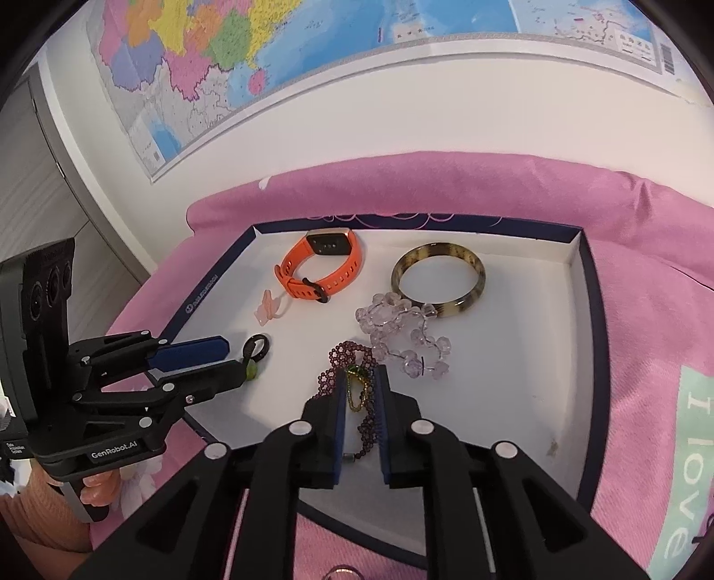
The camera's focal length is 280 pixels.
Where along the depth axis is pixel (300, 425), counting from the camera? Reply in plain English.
It's about 7.6cm away.

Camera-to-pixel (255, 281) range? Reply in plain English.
That's 24.5cm.

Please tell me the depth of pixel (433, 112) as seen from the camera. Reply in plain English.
About 19.2cm from the camera.

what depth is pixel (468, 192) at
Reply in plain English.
Estimated at 21.6cm.

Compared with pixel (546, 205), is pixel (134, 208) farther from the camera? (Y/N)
Y

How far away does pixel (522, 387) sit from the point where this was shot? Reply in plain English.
About 11.4cm from the camera.

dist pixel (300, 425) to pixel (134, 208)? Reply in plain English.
It comes to 110.8cm.

